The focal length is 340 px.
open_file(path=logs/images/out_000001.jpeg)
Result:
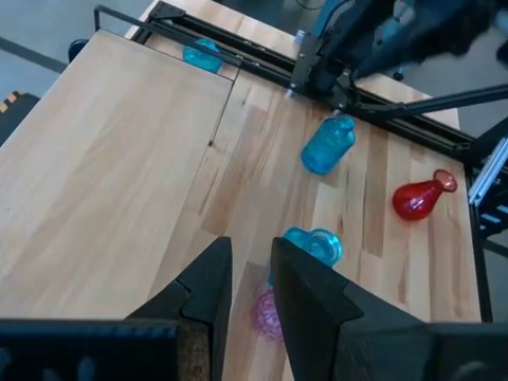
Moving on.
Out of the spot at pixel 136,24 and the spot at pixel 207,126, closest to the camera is the spot at pixel 207,126.
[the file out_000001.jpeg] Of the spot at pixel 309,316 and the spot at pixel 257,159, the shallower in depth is the spot at pixel 309,316.
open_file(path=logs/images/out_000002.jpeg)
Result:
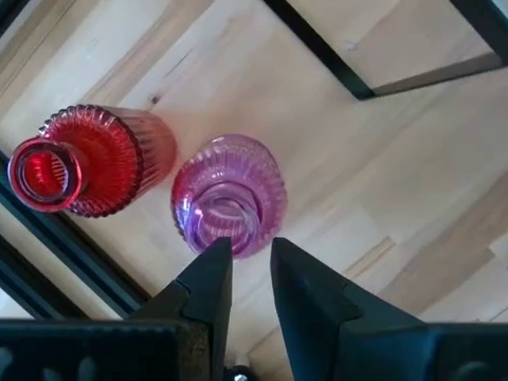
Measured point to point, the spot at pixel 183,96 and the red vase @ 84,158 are 12.3 centimeters apart.
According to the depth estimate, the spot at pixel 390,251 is 27.1 centimeters from the camera.
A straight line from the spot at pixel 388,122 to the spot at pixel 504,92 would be 7.9 centimeters long.
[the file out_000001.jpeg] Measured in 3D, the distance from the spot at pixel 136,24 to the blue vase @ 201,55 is 18.9 centimeters.
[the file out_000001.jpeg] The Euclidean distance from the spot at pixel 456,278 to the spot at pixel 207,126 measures 51.3 centimeters.
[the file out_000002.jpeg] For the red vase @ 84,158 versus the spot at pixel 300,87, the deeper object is the spot at pixel 300,87.
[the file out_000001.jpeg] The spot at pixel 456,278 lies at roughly 62.5 centimeters from the camera.
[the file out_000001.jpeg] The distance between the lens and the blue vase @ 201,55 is 59.0 centimeters.
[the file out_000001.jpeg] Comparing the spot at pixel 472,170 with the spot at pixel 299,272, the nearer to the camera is the spot at pixel 299,272.
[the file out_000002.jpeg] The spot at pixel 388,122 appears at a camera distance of 25.2 centimeters.
